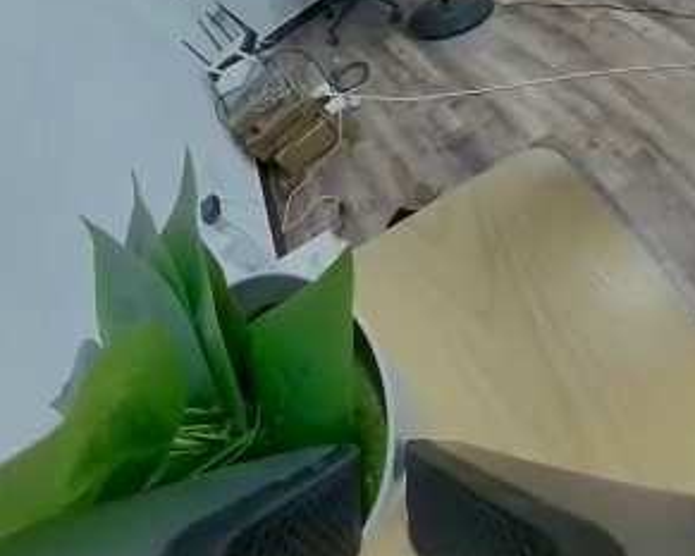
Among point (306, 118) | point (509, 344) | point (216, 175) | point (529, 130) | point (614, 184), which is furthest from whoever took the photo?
point (306, 118)

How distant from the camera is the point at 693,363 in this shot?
0.125 metres

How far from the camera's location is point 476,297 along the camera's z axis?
0.627 feet

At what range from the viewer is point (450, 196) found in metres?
0.222

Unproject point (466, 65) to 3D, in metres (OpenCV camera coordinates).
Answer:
(0.453, -0.830, 1.223)

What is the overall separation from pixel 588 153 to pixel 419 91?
2.307 feet

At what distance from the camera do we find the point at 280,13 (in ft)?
6.274

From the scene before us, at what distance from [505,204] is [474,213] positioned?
0.020 m

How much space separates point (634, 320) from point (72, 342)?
655 mm

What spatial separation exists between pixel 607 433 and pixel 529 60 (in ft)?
4.557

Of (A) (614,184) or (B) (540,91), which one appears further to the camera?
(B) (540,91)

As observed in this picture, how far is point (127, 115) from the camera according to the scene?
2.814 feet

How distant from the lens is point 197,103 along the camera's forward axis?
127.4 centimetres

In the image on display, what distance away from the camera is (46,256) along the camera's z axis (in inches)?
19.56

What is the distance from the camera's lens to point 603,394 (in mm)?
143

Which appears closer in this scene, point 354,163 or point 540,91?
point 540,91

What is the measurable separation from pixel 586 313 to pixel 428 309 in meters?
0.086

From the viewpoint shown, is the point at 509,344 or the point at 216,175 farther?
the point at 216,175

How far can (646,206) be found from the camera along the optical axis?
2.490ft

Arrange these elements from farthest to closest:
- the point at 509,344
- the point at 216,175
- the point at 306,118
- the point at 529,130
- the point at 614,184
the point at 306,118 > the point at 216,175 > the point at 529,130 > the point at 614,184 > the point at 509,344

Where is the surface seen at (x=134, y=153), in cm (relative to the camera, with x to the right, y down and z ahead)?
(-54.1, -31.0, 82.1)

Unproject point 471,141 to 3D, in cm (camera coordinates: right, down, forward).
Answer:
(40.9, -45.6, 110.6)

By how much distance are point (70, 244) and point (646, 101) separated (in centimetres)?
150.0
